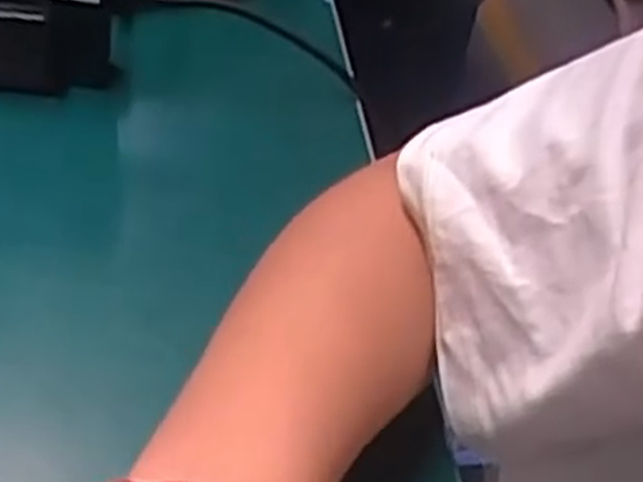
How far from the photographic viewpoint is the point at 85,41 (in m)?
0.54

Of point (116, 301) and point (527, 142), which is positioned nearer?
point (527, 142)

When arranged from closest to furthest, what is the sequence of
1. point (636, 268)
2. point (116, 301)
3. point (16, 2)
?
point (636, 268)
point (116, 301)
point (16, 2)

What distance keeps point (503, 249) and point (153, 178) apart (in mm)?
238

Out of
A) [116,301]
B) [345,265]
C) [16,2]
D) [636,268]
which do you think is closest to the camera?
[636,268]

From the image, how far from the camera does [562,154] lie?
299 millimetres

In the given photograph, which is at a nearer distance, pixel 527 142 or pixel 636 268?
pixel 636 268

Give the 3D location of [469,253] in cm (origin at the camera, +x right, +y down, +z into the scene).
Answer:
(4.7, 0.4, 32.2)

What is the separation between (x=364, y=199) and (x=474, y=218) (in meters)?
0.06

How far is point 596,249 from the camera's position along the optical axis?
0.28 metres

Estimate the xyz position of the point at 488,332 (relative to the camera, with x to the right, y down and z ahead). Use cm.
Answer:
(5.3, 2.9, 32.0)

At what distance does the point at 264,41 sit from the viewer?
0.56 meters

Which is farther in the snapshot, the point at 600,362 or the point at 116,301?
the point at 116,301

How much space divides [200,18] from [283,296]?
0.849 feet

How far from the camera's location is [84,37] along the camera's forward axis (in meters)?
0.54

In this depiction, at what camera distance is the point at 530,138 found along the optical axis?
0.31m

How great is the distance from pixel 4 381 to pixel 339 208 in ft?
0.48

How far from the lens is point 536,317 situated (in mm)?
305

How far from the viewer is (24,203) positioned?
18.40 inches

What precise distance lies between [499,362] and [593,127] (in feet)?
0.26

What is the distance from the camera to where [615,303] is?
0.27 m

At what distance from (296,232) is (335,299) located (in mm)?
43

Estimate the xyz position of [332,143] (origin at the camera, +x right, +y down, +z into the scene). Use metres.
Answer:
(0.007, -0.056, 0.585)
